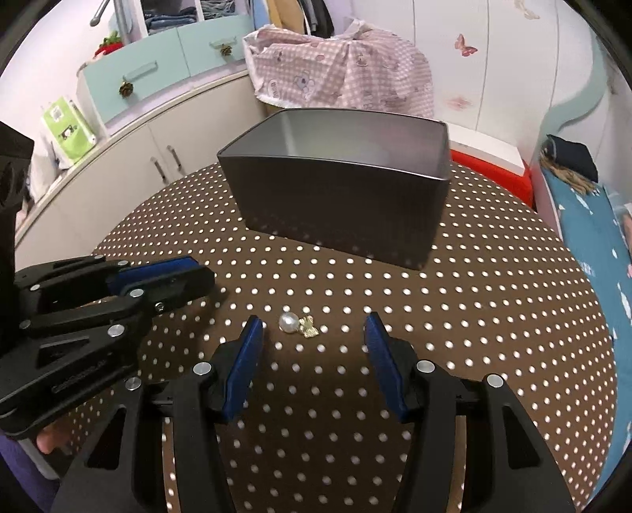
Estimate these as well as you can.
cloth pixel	(474,336)
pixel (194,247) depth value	0.192 m
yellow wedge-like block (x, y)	can't see any yellow wedge-like block
